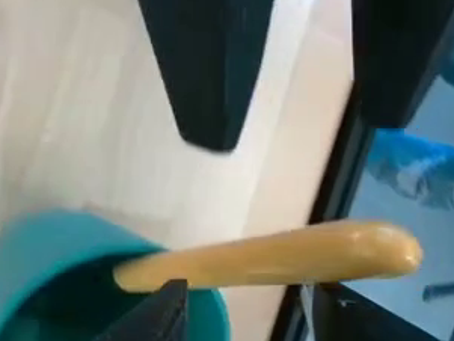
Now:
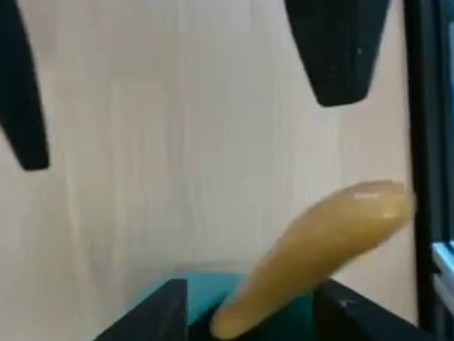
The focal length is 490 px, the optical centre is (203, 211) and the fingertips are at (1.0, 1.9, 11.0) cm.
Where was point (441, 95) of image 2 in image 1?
[365, 132]
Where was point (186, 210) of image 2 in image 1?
[114, 152]
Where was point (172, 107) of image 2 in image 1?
[134, 49]
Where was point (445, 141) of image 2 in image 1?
[353, 173]
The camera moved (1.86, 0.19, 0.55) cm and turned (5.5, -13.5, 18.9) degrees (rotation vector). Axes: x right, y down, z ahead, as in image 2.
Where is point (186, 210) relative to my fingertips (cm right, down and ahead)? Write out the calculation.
In image 1: (114, 152)
Lens distortion: small
With the camera's turn undone = (114, 152) rotated by (-5.5, 13.5, -18.9) degrees = (222, 212)
Parallax in x = 222 - 186 = 36 px
Pixels from centre = 222 - 203 = 19 px
Depth = (focal length × move right - pixels from centre × move ahead) / parallax = (490 × 1.86 - 19 × 0.55) / 36 = (911.4 - 10.45) / 36 = 900.95 / 36 = 25.0 cm
Right of the camera = (x - centre x) × depth / focal length = (186 - 203) × 25.0 / 490 = -0.9 cm
Down from the camera = (y - centre y) × depth / focal length = (210 - 211) × 25.0 / 490 = -0.1 cm
From the fingertips = (right, down, depth) - fingertips = (-0.9, -0.1, 25.0) - (1.0, 1.9, 11.0) = (-1.9, -2.0, 14.0) cm
Between the fingers? no
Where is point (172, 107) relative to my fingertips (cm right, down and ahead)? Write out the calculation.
In image 1: (134, 49)
Lens distortion: small
With the camera's turn undone = (134, 49) rotated by (-5.5, 13.5, -18.9) degrees = (209, 112)
Parallax in x = 209 - 172 = 37 px
Pixels from centre = 209 - 203 = 6 px
Depth = (focal length × move right - pixels from centre × move ahead) / parallax = (490 × 1.86 - 6 × 0.55) / 37 = (911.4 - 3.3) / 37 = 908.1 / 37 = 24.5 cm
Right of the camera = (x - centre x) × depth / focal length = (172 - 203) × 24.5 / 490 = -1.6 cm
Down from the camera = (y - centre y) × depth / focal length = (107 - 211) × 24.5 / 490 = -5.2 cm
From the fingertips = (right, down, depth) - fingertips = (-1.6, -5.2, 24.5) - (1.0, 1.9, 11.0) = (-2.6, -7.1, 13.5) cm
Between the fingers? no
